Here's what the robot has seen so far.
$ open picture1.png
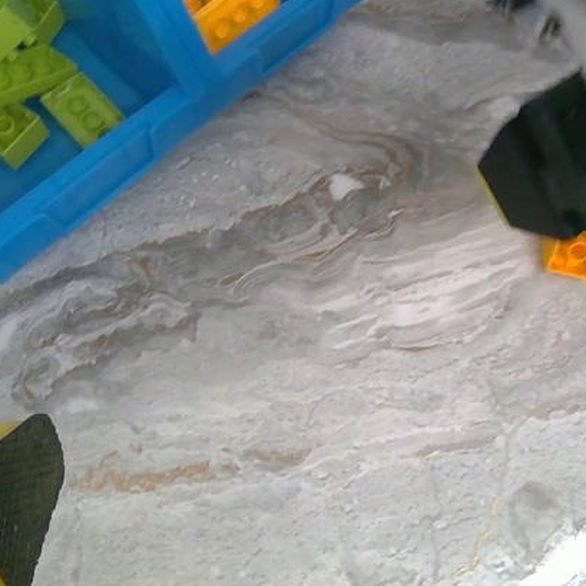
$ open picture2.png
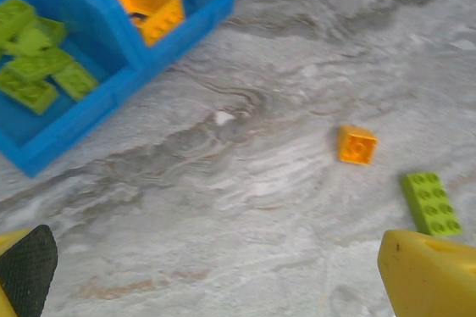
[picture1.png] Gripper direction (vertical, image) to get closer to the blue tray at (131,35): up.
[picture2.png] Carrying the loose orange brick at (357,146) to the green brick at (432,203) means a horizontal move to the right in the frame.
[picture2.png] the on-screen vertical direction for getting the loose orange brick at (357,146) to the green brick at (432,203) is down
